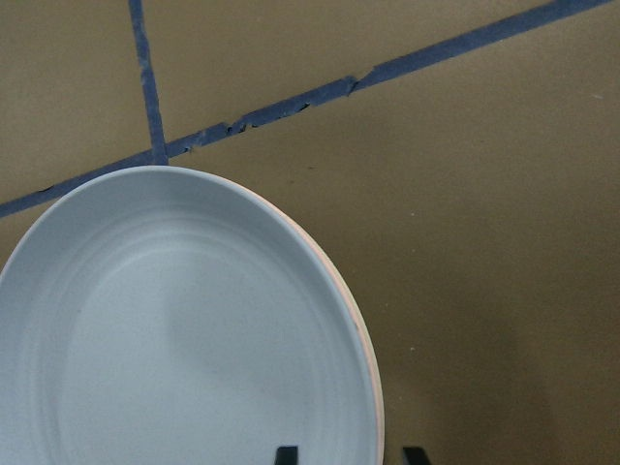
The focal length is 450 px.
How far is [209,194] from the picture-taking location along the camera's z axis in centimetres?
22.9

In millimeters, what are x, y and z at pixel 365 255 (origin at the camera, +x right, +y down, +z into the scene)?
(28, 13, 232)

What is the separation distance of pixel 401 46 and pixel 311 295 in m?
0.139

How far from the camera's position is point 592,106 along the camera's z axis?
0.666 feet

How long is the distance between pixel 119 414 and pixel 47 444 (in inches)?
1.87

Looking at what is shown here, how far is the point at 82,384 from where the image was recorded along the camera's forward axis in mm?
256

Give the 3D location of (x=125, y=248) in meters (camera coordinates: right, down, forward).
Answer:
(-0.106, 0.010, 0.255)

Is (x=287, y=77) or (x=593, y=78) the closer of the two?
(x=593, y=78)

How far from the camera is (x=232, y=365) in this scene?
0.231 m

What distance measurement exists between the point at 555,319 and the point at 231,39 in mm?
234

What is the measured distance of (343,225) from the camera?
0.779ft

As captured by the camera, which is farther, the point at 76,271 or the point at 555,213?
the point at 76,271

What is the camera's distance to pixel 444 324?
0.216 m

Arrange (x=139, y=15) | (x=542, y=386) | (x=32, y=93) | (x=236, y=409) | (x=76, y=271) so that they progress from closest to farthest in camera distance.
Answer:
(x=542, y=386), (x=236, y=409), (x=76, y=271), (x=139, y=15), (x=32, y=93)

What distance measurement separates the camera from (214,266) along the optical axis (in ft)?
0.790

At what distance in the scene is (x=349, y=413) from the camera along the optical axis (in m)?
0.206

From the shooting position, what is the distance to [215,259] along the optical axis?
24.1 cm

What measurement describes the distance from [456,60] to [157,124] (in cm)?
18.2

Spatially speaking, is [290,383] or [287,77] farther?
[287,77]

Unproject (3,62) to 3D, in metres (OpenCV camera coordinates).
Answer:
(-0.237, -0.130, 0.343)

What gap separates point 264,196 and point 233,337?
79 mm

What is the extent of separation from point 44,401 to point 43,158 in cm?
16.6

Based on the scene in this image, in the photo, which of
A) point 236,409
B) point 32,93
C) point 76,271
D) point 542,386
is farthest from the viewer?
point 32,93
